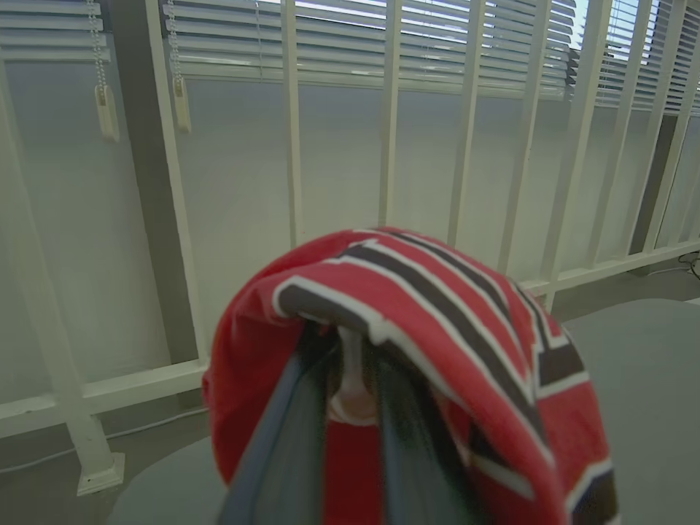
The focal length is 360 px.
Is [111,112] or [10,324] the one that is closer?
[111,112]

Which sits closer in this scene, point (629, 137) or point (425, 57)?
point (425, 57)

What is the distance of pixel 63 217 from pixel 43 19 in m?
0.34

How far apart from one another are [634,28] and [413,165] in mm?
758

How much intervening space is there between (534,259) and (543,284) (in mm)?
102

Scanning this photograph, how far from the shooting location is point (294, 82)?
568 mm

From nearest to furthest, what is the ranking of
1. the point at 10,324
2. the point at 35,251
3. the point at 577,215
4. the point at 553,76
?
the point at 35,251 < the point at 10,324 < the point at 553,76 < the point at 577,215

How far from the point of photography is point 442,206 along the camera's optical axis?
0.91m

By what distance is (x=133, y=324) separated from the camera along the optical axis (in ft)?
2.62

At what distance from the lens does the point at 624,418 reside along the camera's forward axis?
38.4cm

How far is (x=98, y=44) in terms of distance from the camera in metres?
0.51

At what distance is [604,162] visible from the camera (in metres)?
1.10

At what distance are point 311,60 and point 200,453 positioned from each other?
642 mm

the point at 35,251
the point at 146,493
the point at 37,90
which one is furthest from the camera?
the point at 37,90

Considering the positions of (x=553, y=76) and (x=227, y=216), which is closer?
(x=227, y=216)

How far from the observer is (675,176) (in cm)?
136.4

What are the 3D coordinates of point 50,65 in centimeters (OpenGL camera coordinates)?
(-51.9, 34.2, -58.4)

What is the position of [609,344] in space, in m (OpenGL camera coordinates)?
(0.374, -0.118, -0.516)

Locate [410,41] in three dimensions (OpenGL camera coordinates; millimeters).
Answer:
(121, 436, -701)

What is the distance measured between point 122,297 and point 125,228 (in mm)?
156

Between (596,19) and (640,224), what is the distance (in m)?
0.89

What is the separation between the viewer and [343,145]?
768 millimetres

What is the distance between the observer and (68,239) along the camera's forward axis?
2.243 feet
